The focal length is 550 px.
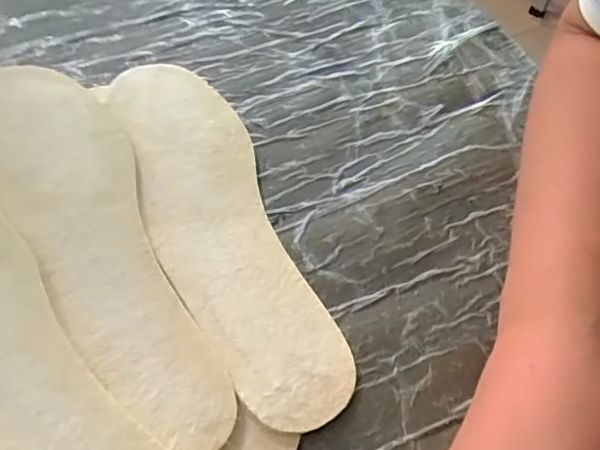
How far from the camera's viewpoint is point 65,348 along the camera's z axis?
256 millimetres

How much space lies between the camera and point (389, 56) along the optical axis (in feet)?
1.384

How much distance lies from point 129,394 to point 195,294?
0.064 m

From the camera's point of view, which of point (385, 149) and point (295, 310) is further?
point (385, 149)

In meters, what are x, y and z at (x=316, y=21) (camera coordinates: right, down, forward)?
(0.013, -0.162, 0.443)

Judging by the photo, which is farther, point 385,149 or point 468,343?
point 385,149

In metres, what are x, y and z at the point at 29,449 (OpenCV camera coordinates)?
(-0.108, 0.089, 0.221)

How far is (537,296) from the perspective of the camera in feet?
0.776

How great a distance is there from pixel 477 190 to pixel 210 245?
0.173m

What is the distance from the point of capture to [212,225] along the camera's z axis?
1.075ft

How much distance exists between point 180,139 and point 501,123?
0.219 meters

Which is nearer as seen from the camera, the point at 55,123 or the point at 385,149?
the point at 55,123

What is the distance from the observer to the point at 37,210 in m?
0.298

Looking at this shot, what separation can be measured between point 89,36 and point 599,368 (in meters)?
0.392

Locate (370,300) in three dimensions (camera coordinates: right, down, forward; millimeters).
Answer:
(41, 43, 319)

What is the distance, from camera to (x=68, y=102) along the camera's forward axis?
0.350 meters

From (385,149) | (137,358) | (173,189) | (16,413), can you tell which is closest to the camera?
(16,413)

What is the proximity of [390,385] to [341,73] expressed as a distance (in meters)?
0.231

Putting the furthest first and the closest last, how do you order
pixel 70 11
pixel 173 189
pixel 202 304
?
pixel 70 11, pixel 173 189, pixel 202 304

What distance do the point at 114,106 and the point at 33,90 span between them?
0.161 ft

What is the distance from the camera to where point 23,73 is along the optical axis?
35.7 centimetres

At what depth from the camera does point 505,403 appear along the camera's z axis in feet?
0.715

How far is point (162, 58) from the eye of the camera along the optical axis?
413 mm
